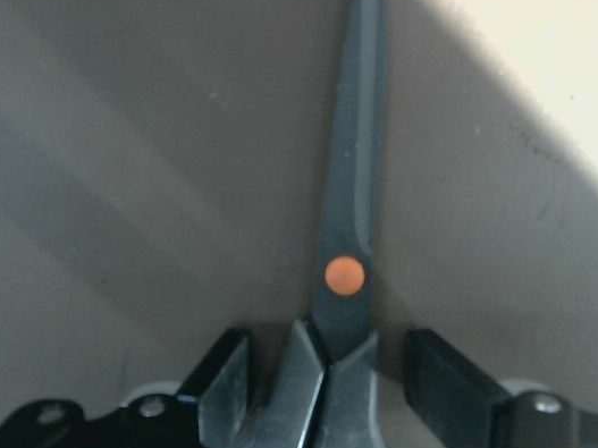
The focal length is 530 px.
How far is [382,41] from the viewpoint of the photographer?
5.33 inches

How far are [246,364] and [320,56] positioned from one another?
0.273ft

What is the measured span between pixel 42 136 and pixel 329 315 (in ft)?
0.297

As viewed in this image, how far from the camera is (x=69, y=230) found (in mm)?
145

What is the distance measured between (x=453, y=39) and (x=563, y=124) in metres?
0.037

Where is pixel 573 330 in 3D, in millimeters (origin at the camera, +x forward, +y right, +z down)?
(148, 76, 30)

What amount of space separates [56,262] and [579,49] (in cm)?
15.0

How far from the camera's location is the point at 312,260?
14.5 cm

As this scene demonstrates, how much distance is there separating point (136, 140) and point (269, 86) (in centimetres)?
3.8

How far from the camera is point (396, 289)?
0.146 metres

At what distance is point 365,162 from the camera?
13.9 cm

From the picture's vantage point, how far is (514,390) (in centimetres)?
14.7

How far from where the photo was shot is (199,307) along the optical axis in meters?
0.148

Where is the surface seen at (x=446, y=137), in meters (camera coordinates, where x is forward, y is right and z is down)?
(0.140, 0.039, -0.023)

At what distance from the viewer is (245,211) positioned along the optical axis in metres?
0.143

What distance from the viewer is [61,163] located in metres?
0.142

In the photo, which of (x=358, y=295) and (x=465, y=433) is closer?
(x=465, y=433)

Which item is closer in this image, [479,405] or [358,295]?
[479,405]

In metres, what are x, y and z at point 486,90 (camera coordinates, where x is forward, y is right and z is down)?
(0.138, 0.049, -0.035)

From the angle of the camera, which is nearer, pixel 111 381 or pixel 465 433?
pixel 465 433

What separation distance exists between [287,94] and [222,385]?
0.243 feet
